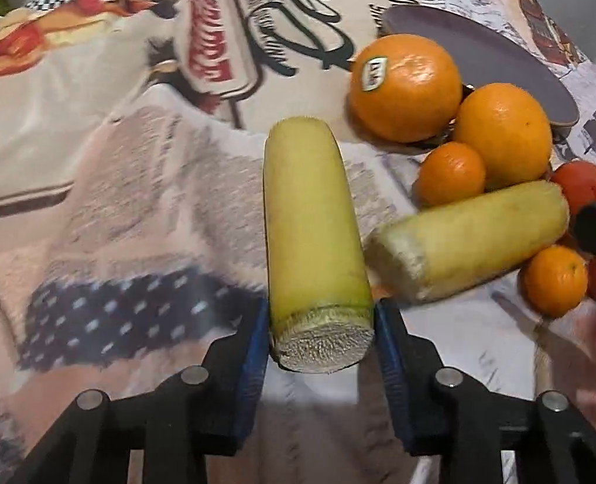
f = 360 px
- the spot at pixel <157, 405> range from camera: 7.0 cm
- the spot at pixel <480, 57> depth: 27.2 cm
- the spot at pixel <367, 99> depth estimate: 18.3 cm
